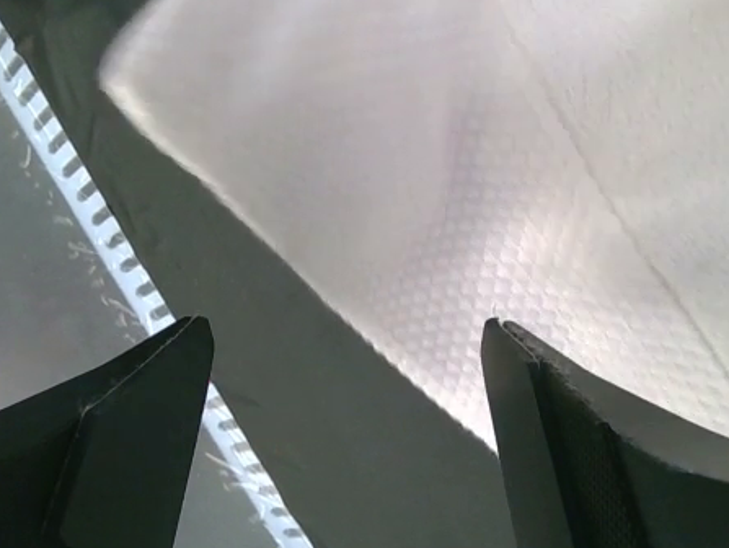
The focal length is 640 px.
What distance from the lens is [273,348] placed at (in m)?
0.236

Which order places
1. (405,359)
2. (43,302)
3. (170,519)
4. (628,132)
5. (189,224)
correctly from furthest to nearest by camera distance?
(43,302), (189,224), (405,359), (628,132), (170,519)

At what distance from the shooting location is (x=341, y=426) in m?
0.234

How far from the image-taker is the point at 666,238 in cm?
15.7

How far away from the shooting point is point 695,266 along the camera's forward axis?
15.6 cm

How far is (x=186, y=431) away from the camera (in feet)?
0.427

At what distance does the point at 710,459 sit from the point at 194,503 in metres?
0.269

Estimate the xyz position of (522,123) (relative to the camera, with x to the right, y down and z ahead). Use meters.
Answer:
(0.040, -0.038, 0.162)

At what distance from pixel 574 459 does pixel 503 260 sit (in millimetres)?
87

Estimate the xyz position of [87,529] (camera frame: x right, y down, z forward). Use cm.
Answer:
(-3.7, 3.4, 8.4)

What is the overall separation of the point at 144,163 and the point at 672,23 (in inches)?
6.88

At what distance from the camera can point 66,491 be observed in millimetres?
78

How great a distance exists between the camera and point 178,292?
24.9 cm

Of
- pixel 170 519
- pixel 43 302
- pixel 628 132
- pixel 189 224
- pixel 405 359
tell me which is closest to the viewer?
pixel 170 519

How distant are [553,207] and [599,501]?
0.315ft

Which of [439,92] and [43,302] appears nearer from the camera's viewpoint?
[439,92]

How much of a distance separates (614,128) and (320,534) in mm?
197

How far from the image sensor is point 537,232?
0.170 m

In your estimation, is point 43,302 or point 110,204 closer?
point 110,204

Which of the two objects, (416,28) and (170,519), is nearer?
(170,519)

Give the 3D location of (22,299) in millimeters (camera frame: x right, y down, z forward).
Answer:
(-166, 12, 305)

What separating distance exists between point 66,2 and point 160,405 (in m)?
0.173

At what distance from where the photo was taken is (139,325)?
0.268 meters
